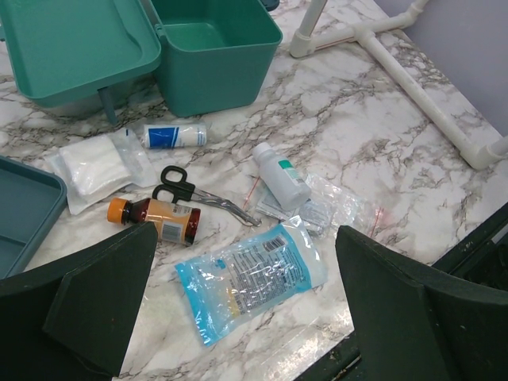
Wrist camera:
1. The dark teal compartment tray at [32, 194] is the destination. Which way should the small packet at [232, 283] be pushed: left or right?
Left.
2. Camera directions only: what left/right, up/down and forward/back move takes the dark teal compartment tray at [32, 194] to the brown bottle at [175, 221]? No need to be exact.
Right: 17 cm; down: 3 cm; back: 1 cm.
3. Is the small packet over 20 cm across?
Nope.
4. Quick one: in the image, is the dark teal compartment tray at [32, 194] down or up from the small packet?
Up.
